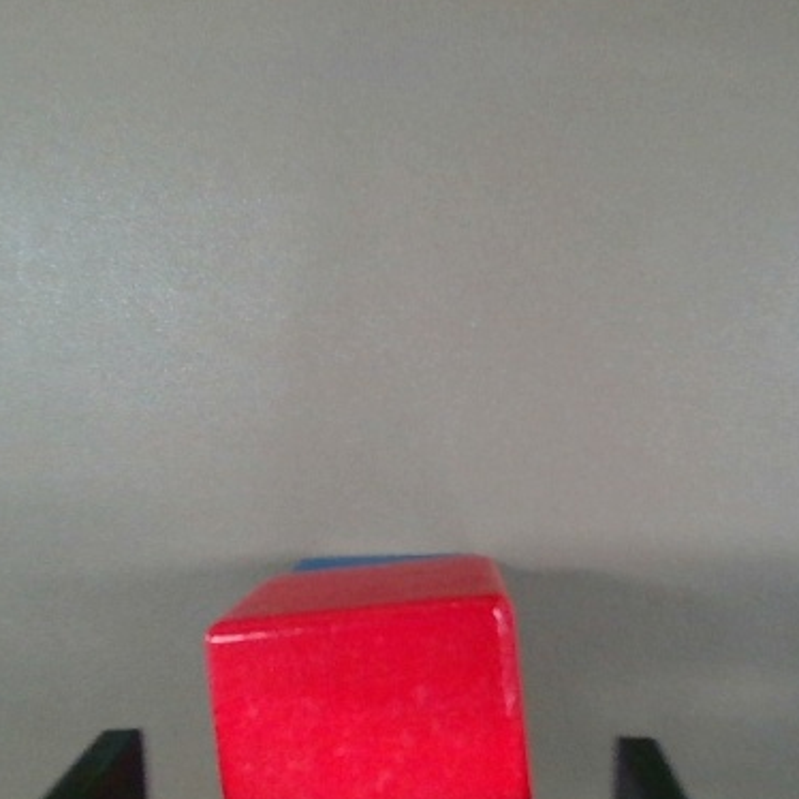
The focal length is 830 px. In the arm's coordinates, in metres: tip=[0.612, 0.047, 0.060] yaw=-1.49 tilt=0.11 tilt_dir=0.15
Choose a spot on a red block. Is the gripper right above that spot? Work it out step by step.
Red block: pixel (370, 733)
Going straight down, the gripper lands at: (389, 759)
Offset right in the picture ≈ -0.001 m
Offset up in the picture ≈ 0.015 m
Picture right, in the arm's axes = (cos(yaw), sin(yaw)) = (cos(-1.49), sin(-1.49)) = (0.081, -0.997)
Picture up, in the arm's axes = (-sin(yaw), cos(yaw)) = (0.997, 0.081)
Move = offset right · picture right + offset up · picture up = -0.001 · (0.081, -0.997) + 0.015 · (0.997, 0.081) = (0.015, 0.002) m
Goal = tip + move = (0.612, 0.047) + (0.015, 0.002) = (0.627, 0.049) m
Length of the move = √(0.015² + 0.002²) = 0.015 m
Lined up (within 0.02 m)? 0.015 < 0.02, so yes
